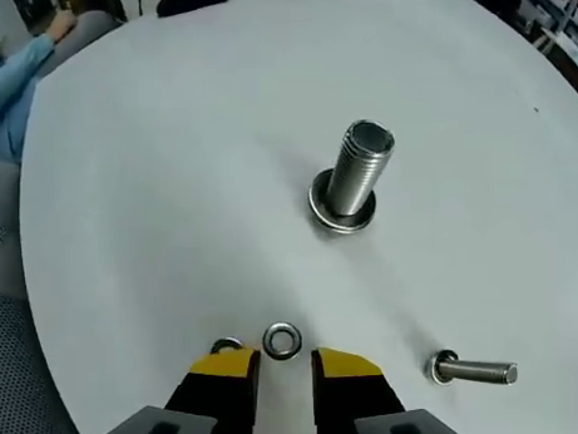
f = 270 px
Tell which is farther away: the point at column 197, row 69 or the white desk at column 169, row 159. Looks like the point at column 197, row 69.
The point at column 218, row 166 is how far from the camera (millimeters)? Estimated at 164 millimeters.
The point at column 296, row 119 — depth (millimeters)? It's roughly 182 millimeters from the lens.
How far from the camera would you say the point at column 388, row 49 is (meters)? Looks like 0.239 meters.
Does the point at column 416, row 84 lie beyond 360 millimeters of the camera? no
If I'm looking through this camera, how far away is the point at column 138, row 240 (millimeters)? Roughly 142 millimeters.
